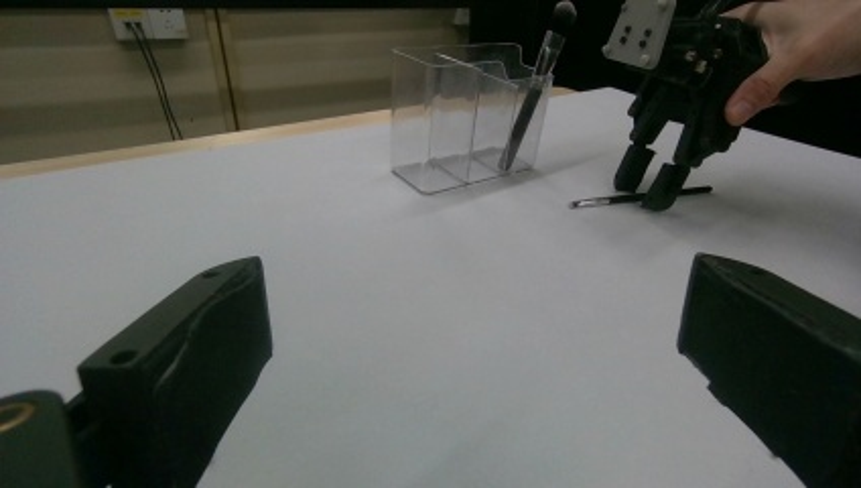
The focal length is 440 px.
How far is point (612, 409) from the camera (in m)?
0.20
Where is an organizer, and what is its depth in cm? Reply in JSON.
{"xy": [461, 86], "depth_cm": 31.6}
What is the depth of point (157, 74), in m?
1.24
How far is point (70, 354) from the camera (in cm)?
20.2
